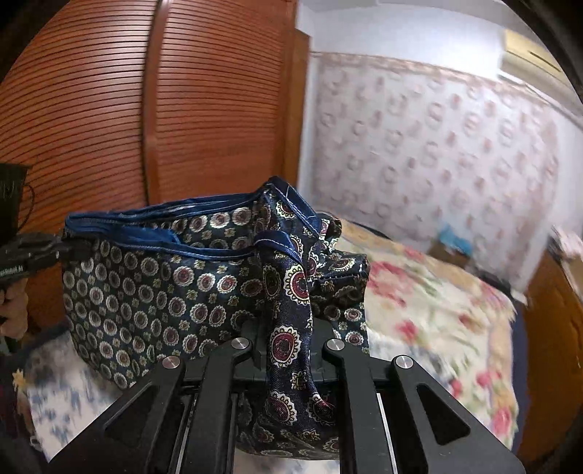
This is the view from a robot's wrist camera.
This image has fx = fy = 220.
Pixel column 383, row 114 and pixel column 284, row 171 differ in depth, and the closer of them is pixel column 284, row 171.
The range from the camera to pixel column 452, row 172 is 1.352 m.
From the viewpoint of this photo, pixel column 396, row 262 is 1.046 m away.
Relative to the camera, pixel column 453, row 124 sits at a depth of 1.192 m.
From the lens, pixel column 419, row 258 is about 1.073 m away.
